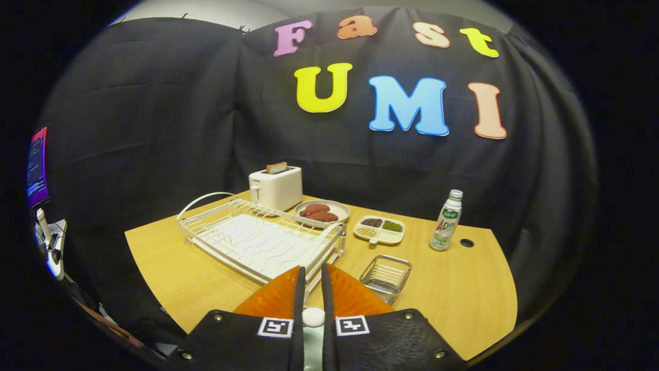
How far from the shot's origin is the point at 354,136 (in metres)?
0.817

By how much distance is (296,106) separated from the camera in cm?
86.5

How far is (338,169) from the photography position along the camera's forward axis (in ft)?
2.899

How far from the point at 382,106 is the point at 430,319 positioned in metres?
0.827

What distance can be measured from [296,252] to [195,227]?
349mm

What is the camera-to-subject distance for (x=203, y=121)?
829mm

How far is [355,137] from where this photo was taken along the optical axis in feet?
2.686

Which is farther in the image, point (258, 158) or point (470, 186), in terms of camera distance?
point (258, 158)

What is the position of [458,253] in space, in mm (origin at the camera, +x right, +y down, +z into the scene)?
(392, 226, 459)

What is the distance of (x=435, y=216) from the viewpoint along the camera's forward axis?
77.0 cm

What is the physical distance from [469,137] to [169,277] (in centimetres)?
112.0

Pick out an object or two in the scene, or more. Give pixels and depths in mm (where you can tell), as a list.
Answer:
- bench [465,301]
- white-handled spoon [313,316]
- empty dish rack [259,241]: 491 mm
- orange plate [346,295]

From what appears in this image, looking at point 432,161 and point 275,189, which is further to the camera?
point 432,161

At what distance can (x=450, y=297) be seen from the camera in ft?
0.948

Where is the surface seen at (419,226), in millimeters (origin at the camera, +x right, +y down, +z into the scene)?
(332, 168, 651)

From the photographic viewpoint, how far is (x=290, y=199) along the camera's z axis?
29.69 inches

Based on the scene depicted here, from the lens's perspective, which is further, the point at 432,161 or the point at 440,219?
the point at 432,161

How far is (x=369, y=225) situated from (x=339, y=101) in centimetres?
60.7
